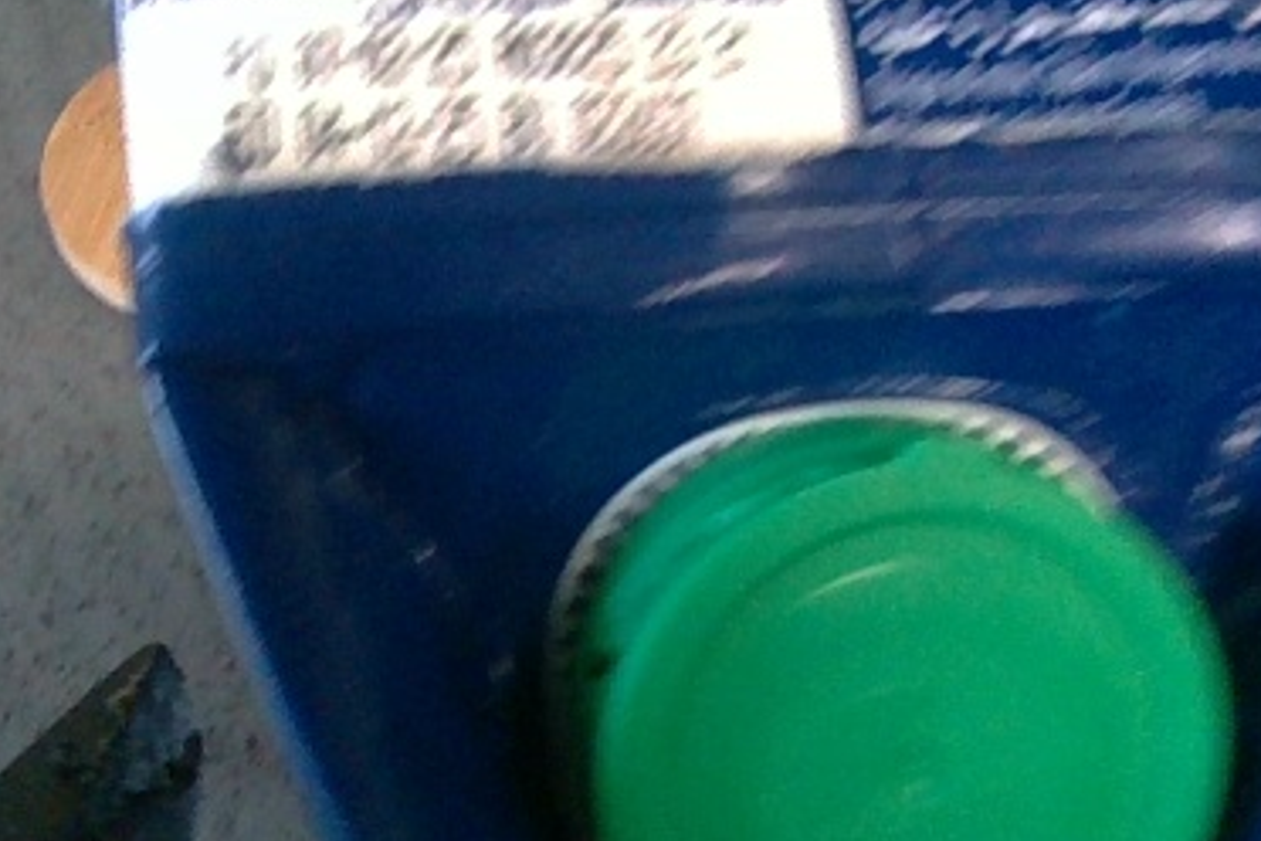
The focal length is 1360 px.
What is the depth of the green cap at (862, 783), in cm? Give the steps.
Real span ≈ 2.7 cm
Edge pixels: (590, 830), (1228, 720)
Apparent span = √((1228 - 590)² + (830 - 720)²) = 647 px
Depth = focal length · real span / apparent span = 1360 · 2.7 / 647 = 5.7 cm
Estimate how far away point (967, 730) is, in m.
0.056
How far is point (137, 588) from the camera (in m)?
0.276
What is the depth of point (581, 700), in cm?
5.8
